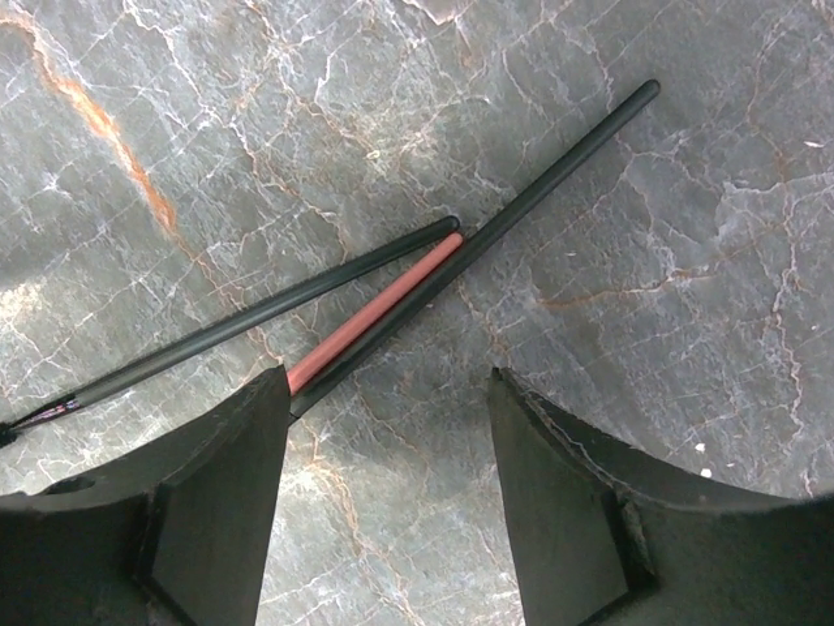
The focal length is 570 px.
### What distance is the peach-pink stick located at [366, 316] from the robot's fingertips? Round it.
roughly 2 cm

